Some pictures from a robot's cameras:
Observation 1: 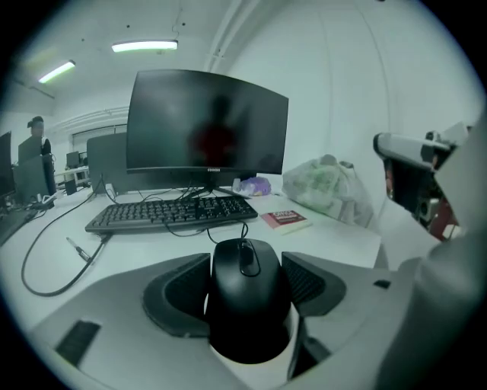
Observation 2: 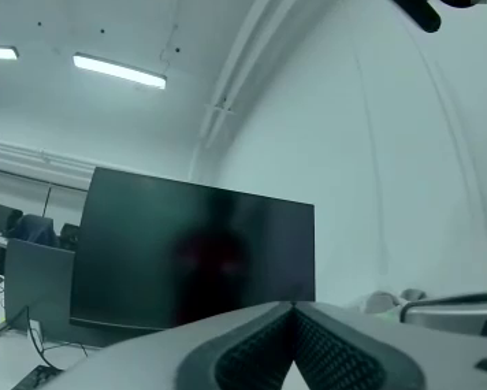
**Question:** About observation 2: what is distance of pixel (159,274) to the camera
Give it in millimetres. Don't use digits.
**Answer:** four hundred forty-nine millimetres

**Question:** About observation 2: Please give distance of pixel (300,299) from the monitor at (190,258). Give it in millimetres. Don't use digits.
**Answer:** three hundred twelve millimetres

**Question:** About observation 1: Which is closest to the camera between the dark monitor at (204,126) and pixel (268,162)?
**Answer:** the dark monitor at (204,126)

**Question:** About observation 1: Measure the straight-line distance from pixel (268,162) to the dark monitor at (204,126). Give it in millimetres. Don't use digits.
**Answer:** two hundred eighty-seven millimetres

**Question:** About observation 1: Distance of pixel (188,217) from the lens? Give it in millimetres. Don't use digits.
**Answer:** two hundred thirty-one millimetres

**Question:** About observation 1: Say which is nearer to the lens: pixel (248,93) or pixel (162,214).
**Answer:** pixel (162,214)

